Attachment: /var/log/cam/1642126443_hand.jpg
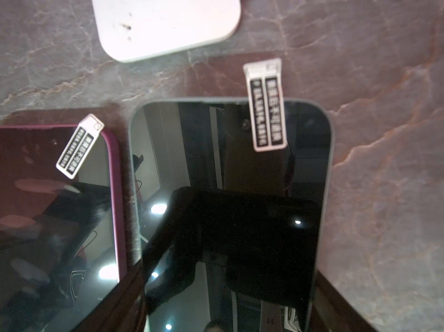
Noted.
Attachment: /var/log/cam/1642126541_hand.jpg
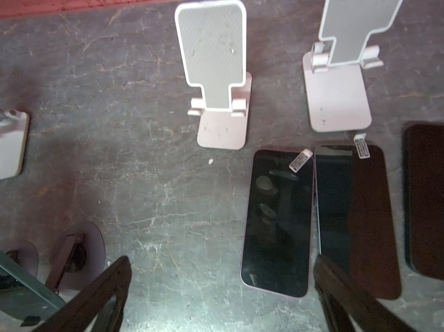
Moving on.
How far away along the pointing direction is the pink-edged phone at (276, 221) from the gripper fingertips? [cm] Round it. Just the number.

10

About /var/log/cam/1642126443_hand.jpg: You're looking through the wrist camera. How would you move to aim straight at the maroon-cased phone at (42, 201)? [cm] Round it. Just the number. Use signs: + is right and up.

[-9, 3]

